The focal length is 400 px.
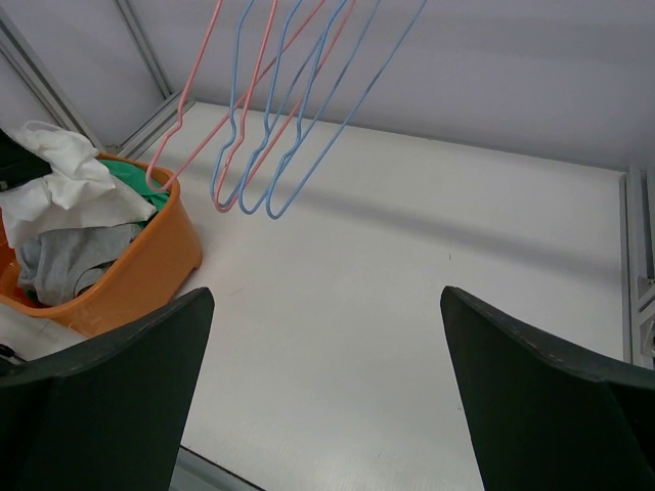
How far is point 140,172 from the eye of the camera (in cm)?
63.8

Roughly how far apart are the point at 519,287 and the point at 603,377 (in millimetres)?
598

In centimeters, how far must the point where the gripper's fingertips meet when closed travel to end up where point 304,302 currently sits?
50.0

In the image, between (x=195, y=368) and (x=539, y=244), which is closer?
(x=195, y=368)

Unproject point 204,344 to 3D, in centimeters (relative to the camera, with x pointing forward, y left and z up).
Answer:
(14.3, 4.5, -3.4)

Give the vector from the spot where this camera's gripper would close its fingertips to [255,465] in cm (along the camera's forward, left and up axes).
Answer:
(35.5, 9.2, -25.7)

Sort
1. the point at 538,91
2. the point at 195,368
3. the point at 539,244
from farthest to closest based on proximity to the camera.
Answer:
the point at 538,91
the point at 539,244
the point at 195,368

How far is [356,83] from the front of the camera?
84.4 cm

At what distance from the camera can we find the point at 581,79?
2.177 ft

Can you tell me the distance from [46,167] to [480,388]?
1.820 ft

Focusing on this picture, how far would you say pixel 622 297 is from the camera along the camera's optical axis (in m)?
0.578

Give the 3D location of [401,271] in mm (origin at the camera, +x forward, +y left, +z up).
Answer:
(656, -120, -34)

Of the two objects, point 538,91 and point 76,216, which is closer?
point 76,216

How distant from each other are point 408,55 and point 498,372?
2.539 feet

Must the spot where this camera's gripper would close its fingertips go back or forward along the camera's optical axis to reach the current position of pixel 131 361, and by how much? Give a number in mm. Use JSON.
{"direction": "back", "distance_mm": 58}

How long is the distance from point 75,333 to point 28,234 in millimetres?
217

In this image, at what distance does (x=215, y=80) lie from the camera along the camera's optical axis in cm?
100.2

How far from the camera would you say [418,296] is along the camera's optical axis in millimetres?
624

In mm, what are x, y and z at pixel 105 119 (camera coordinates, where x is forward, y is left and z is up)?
(964, 543, 321)

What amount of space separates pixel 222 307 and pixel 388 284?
10.78 inches

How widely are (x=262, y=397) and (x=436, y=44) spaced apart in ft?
2.186

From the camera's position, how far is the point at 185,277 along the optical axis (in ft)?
2.247

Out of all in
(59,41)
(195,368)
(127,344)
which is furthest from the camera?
(59,41)

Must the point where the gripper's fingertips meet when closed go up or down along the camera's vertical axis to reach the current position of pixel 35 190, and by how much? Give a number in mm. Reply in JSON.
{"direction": "up", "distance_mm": 89}

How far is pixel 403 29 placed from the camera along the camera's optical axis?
0.721 meters

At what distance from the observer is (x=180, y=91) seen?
1.061 m

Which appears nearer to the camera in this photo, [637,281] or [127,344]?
[127,344]
